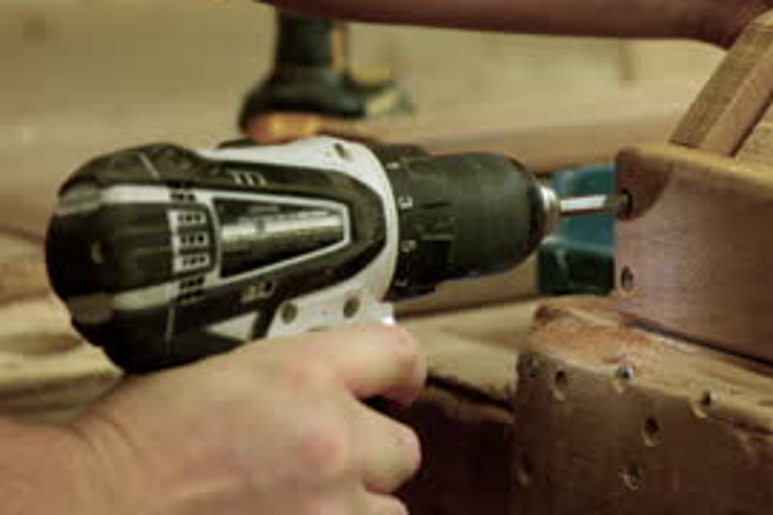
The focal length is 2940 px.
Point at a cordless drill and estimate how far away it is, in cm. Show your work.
Position in the image: (282, 241)
Endpoints: (47, 264), (614, 201)
Size in pixels = sqrt((614 - 47)^2 + (264 - 201)^2) = 570 px
True size: about 23.5 cm
Distance = focal length * true size / size in pixels = 2940 * 23.5 / 570 = 121.2 cm
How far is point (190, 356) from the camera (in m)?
1.199
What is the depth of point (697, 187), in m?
1.286
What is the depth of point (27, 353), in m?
1.542
